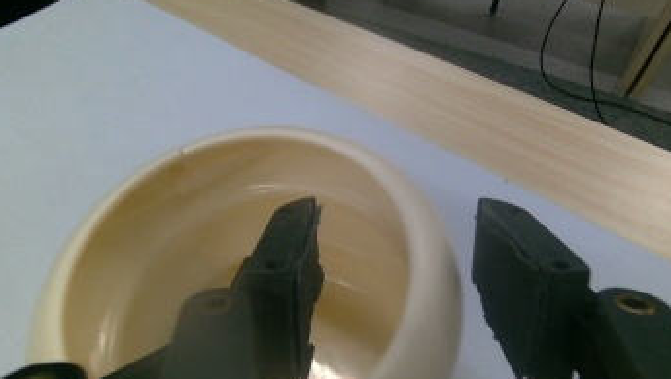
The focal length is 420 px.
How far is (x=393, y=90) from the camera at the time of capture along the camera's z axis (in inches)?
12.39

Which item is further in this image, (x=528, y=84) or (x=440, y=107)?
(x=528, y=84)

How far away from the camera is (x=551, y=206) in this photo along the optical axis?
21.5 centimetres

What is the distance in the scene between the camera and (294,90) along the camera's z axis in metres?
0.285

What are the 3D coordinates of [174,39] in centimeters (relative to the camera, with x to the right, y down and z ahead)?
(-12.2, -11.3, 33.0)

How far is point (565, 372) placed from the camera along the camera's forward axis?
2.76 inches

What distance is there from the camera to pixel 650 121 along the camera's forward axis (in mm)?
1185

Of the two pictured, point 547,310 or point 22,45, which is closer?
point 547,310

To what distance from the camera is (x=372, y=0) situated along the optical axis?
5.333ft

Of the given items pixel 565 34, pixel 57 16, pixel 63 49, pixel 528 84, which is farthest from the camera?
pixel 565 34

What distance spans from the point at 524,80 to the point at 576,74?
16.9 cm

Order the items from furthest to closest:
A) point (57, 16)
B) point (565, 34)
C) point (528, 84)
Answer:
point (565, 34), point (528, 84), point (57, 16)

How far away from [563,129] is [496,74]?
3.760 feet

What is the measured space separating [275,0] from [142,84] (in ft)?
0.533

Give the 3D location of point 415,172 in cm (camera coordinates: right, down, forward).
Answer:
(4.5, -1.0, 23.5)

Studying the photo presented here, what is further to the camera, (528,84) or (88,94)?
(528,84)

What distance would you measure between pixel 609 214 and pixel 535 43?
1366 mm

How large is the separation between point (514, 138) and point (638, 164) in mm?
78

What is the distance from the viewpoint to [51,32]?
34.9 centimetres

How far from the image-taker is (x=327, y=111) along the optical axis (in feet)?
0.888

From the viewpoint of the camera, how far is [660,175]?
0.826 feet

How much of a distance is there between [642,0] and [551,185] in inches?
44.60

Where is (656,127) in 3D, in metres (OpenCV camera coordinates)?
(0.928, -0.181, 1.170)
